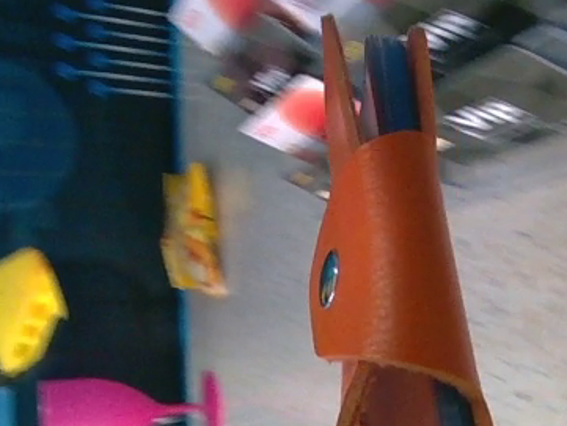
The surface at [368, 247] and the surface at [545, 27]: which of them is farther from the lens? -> the surface at [545, 27]
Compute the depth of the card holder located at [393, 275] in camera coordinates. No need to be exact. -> 0.08 m
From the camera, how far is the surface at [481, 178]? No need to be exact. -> 0.27 m
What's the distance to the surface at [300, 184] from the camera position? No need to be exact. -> 0.34 m
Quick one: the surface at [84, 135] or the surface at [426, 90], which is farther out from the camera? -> the surface at [84, 135]
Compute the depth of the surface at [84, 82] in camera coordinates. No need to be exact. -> 0.81 m
